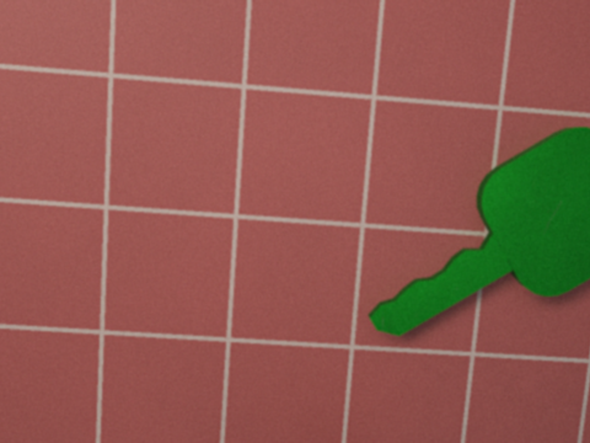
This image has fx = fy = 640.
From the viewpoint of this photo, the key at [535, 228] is 11.4 cm away.
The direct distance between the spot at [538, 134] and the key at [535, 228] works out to 1.7 cm.
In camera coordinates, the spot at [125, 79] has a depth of 11.3 cm.
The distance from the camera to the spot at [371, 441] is 12.2 cm.
